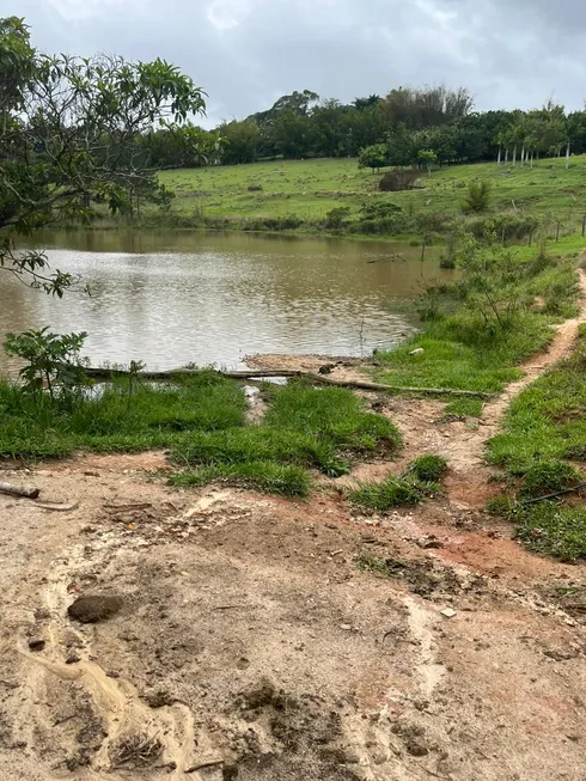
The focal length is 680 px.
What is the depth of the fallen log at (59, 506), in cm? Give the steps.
Edge pixels: (33, 504), (78, 506)
Physical size ~ 38.0 cm
Size in the image = sqrt((78 - 33)**2 + (506 - 504)**2) = 45 px
Depth = focal length * physical size / size in the image = 680 * 38.0 / 45 = 574.2 cm
